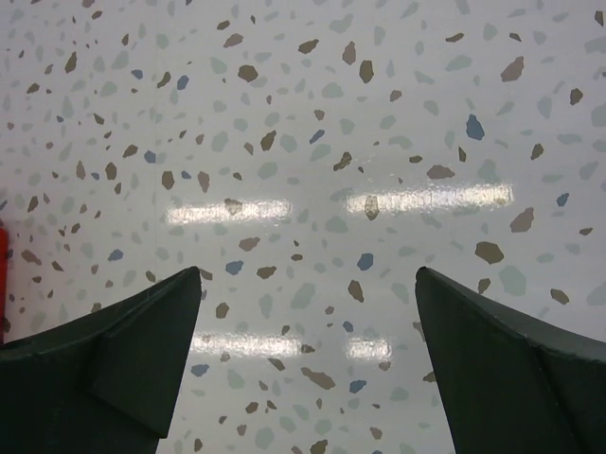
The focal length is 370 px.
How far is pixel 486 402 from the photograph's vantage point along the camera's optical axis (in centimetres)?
9.1

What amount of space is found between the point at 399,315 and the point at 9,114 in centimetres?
48.7

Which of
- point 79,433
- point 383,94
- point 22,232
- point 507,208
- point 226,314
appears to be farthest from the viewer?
point 22,232

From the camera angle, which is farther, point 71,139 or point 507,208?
point 71,139

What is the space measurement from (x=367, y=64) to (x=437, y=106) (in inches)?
2.80

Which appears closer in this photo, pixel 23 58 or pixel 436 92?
pixel 436 92

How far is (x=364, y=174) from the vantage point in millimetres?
317

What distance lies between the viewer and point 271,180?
339mm

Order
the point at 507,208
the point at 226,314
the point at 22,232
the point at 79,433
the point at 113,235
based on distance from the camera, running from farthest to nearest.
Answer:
the point at 22,232
the point at 113,235
the point at 226,314
the point at 507,208
the point at 79,433

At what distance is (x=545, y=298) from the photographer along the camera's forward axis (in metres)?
0.28

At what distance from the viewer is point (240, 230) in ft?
1.13

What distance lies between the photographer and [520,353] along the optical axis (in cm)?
7.6

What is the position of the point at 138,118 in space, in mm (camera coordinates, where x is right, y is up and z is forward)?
(-177, 118, 381)

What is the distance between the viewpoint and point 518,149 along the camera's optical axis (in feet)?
0.94

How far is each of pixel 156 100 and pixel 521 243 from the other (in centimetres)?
36.1

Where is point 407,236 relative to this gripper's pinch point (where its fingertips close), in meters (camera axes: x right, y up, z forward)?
(0.081, 0.015, 0.155)

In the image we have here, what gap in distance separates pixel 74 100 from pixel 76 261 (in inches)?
6.97

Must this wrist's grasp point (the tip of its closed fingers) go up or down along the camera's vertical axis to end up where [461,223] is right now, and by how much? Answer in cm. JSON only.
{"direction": "up", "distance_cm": 2.5}

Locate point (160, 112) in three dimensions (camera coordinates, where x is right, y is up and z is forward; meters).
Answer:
(-0.152, 0.122, 0.375)

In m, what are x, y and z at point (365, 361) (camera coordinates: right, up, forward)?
(0.045, -0.107, 0.309)

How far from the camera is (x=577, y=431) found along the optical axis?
0.06 m

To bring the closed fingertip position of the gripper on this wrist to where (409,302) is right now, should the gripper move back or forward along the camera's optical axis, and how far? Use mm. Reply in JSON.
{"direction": "forward", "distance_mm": 152}

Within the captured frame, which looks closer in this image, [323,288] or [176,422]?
[323,288]

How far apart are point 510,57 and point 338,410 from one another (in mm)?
320

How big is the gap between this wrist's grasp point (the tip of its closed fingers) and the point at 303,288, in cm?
17.9

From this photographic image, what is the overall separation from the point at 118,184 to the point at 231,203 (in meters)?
0.13

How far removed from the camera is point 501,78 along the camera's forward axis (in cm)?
29.2
